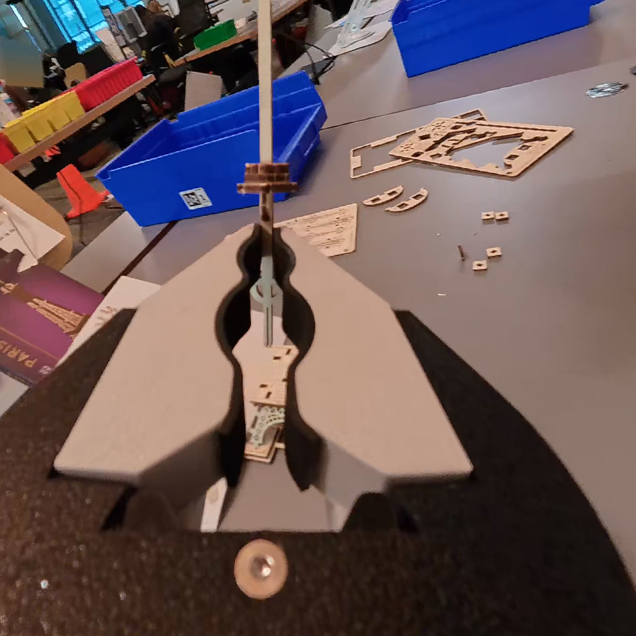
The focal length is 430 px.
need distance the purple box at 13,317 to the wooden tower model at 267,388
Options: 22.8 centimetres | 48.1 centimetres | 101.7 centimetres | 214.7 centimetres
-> 22.8 centimetres
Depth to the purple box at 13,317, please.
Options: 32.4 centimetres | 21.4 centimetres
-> 32.4 centimetres
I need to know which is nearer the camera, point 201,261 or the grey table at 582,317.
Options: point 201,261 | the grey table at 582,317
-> point 201,261
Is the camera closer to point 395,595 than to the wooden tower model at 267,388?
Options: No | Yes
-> Yes
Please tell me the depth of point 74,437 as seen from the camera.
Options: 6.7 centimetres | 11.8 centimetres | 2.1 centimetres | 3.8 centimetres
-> 6.7 centimetres
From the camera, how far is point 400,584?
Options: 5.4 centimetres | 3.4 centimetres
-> 5.4 centimetres
